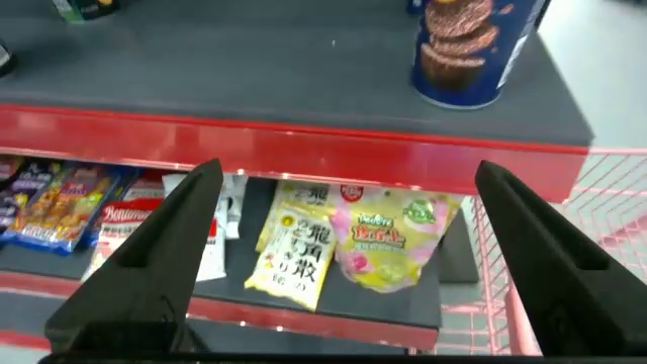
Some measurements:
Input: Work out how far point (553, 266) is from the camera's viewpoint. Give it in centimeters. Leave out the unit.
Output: 8.3
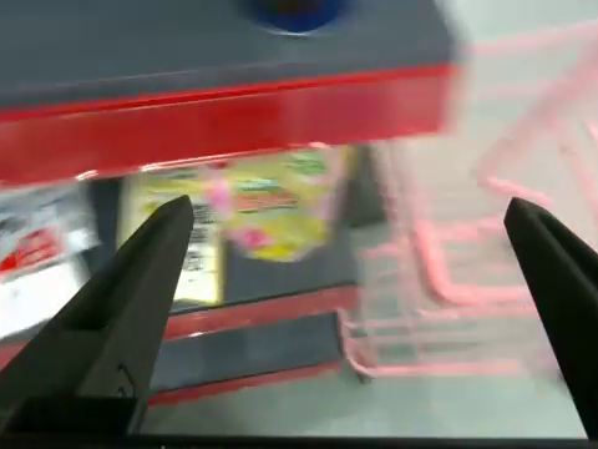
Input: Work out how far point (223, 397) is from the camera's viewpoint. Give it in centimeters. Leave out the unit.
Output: 101.9
